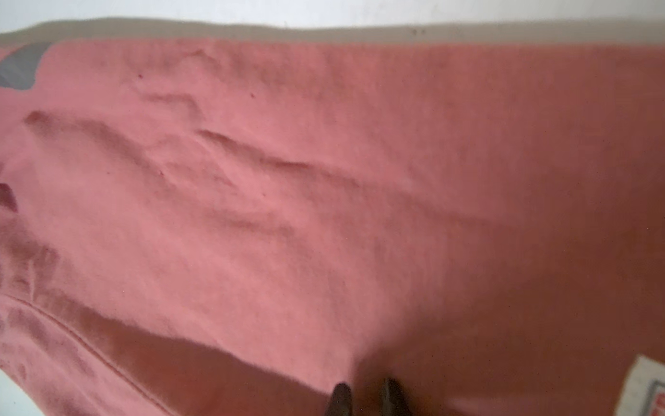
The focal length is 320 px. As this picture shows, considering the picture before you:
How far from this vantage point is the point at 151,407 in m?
0.14

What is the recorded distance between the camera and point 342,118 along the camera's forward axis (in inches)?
3.27

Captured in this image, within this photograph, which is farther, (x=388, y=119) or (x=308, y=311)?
(x=308, y=311)

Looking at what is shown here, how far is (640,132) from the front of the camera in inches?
2.15

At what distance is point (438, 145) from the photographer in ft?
0.24

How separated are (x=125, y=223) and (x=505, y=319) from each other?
0.472 feet

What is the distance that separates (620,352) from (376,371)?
0.06 meters

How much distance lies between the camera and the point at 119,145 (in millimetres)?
135

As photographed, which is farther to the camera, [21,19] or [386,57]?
[21,19]

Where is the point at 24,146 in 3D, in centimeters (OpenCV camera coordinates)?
(-14.9, -2.8, 17.4)

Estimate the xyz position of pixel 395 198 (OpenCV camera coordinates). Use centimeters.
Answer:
(1.7, -0.2, 8.1)

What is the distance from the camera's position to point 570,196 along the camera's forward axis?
0.206 feet

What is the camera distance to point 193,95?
0.11 m

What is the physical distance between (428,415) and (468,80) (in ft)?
0.26

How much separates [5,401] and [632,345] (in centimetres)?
44.6

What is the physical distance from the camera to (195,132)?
111mm

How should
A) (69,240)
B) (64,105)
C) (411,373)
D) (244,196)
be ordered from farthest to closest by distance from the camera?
(69,240) > (64,105) > (244,196) > (411,373)

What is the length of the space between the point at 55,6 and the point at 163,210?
0.10 metres

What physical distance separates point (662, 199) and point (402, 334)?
63 millimetres

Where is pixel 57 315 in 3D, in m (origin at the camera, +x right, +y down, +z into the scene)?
(-0.141, 0.053, 0.181)

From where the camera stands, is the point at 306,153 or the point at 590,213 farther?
the point at 306,153

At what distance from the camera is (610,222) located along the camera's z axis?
2.36 inches

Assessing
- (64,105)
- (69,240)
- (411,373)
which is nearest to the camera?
(411,373)
